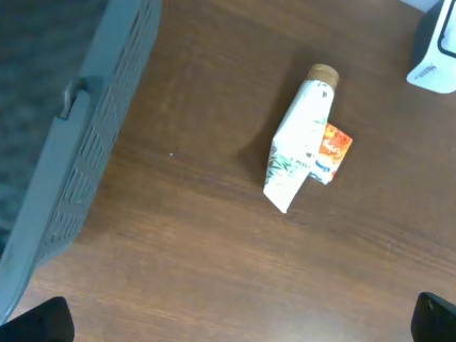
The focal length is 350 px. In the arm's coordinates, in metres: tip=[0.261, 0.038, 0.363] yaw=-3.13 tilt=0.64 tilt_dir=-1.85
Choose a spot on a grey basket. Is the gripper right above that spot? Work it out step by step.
Grey basket: at (20, 160)
Spot straight below the gripper: (184, 260)
Offset right in the image: about -0.209 m
Offset up in the image: about 0.122 m
Image right, in the arm's axes = (cos(yaw), sin(yaw)) = (cos(-3.13), sin(-3.13)) = (-1.000, -0.012)
Image up, in the arm's axes = (-sin(yaw), cos(yaw)) = (0.012, -1.000)
Move = offset right * image right + offset up * image up = -0.209 * (-1.000, -0.012) + 0.122 * (0.012, -1.000) = (0.210, -0.119) m
Target = tip + move = (0.261, 0.038) + (0.210, -0.119) = (0.471, -0.081) m
Length of the move = sqrt(0.210^2 + (-0.119)^2) = 0.241 m
Lined up (within 0.02 m)? 0.241 >= 0.02, so no
